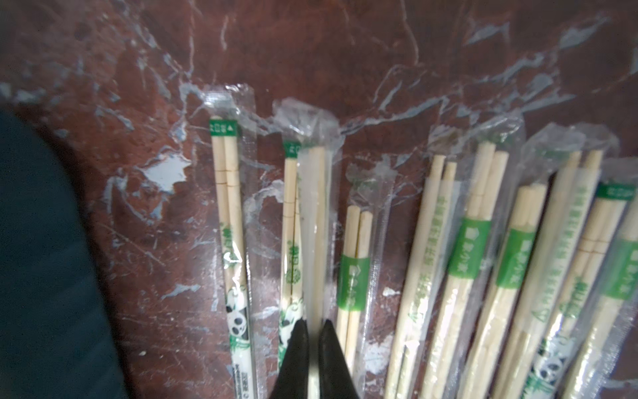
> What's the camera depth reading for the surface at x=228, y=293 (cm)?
About 10.9 cm.
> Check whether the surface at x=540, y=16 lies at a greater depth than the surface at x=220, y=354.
No.
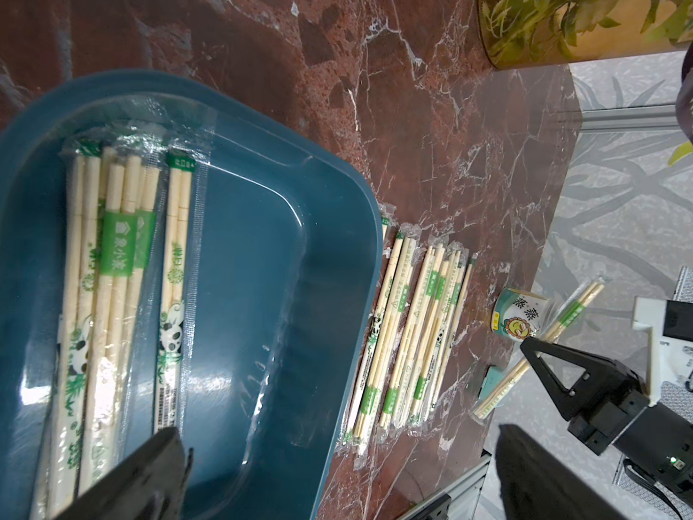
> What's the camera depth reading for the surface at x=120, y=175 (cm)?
About 14.3 cm.
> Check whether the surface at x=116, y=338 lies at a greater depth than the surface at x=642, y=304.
No.
